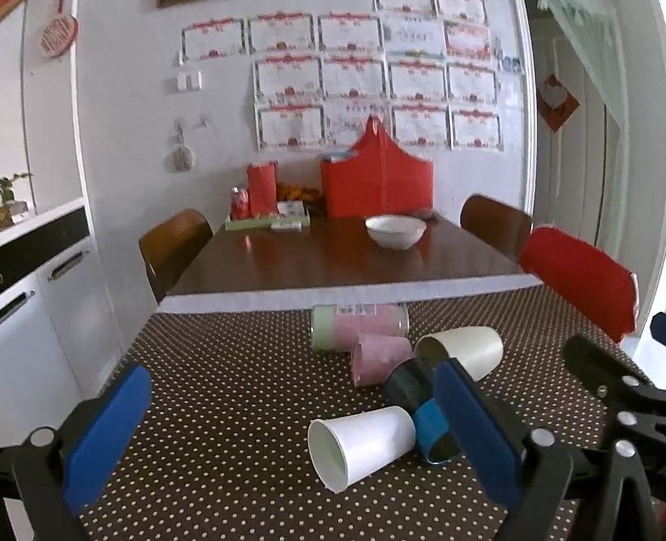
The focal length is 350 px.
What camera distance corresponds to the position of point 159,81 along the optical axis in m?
1.154

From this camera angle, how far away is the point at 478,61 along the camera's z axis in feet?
4.158

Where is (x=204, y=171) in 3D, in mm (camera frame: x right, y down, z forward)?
(-532, -419, 1329)

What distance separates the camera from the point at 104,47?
1036 mm

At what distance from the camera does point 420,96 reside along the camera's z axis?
1.315 metres

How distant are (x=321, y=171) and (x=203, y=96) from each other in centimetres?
58.5

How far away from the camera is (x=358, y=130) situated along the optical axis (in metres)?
1.346

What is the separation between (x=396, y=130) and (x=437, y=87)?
28.6 centimetres

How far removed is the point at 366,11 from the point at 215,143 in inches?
34.20

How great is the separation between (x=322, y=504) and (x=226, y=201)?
1309 millimetres

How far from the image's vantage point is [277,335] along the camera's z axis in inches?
21.29

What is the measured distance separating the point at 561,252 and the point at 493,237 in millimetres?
343

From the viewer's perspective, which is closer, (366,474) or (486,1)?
(366,474)

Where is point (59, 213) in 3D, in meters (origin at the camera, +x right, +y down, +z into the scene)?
(-1.106, -0.237, 1.068)

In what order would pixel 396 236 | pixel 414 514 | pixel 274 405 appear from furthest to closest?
pixel 396 236 → pixel 274 405 → pixel 414 514

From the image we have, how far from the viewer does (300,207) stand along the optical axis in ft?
4.182

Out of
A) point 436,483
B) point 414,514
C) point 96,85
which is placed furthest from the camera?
point 96,85

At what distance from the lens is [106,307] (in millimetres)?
1423

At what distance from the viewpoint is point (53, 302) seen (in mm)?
1014

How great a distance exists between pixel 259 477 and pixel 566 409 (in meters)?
0.385

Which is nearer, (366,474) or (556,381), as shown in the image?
(366,474)

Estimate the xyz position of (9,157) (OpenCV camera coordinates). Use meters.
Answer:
(-1.471, -0.531, 0.994)

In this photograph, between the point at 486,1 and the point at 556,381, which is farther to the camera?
the point at 486,1
